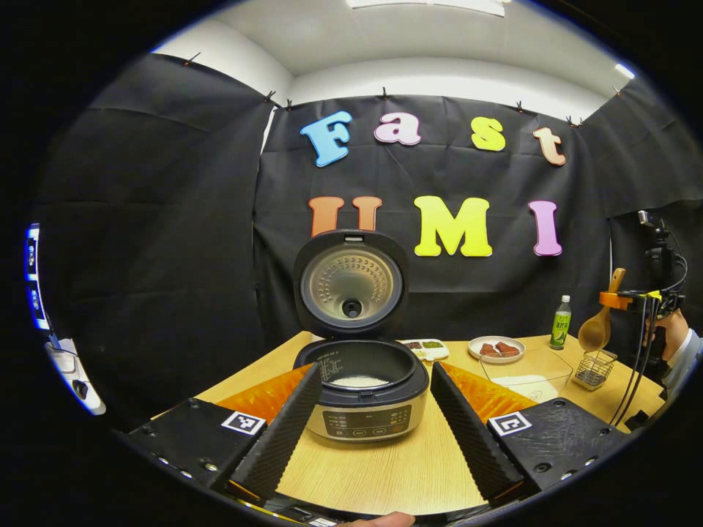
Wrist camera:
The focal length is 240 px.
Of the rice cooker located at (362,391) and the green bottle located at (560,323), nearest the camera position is the rice cooker.
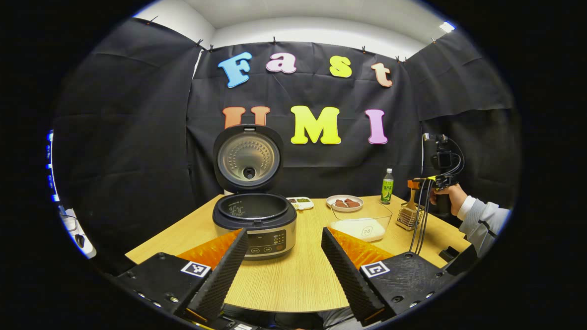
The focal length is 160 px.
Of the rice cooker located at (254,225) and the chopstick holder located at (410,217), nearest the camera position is the rice cooker.
